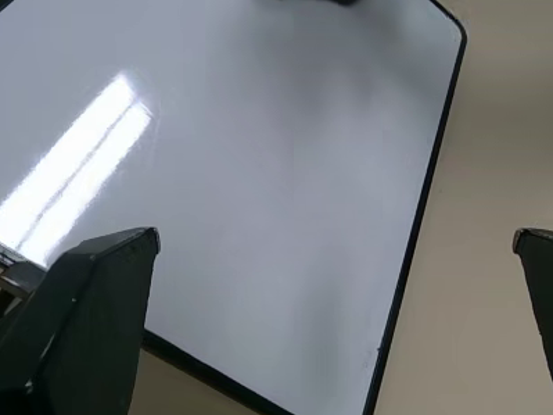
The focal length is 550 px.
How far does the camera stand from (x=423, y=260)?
0.258 metres

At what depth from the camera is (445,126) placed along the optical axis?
0.314 m

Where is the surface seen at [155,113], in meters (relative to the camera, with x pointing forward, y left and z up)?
(0.215, 0.047, 0.037)

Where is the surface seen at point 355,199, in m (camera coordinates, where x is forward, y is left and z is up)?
(0.255, -0.037, 0.004)

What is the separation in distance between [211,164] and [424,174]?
12.2 cm

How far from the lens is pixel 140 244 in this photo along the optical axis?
97 mm

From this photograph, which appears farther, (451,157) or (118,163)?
(451,157)

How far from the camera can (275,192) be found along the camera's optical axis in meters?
0.233

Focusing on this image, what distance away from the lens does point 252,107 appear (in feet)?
0.796

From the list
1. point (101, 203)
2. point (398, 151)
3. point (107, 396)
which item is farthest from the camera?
point (398, 151)

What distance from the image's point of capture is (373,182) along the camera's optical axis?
26.5cm

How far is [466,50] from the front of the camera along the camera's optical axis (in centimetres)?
36.1

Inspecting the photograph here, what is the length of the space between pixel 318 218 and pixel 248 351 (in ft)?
0.220

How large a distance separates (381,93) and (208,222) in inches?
5.27

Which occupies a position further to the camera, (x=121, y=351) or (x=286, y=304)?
(x=286, y=304)

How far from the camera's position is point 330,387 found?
21.4 centimetres

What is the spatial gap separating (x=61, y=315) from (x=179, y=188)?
5.73 inches

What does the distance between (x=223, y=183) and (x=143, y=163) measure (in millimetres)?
33

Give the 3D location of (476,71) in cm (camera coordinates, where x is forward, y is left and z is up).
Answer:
(34.6, -12.9, 8.8)

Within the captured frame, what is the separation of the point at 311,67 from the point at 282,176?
0.221 feet

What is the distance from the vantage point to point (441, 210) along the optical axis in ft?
0.905

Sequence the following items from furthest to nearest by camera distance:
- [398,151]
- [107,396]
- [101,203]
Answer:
[398,151] → [101,203] → [107,396]
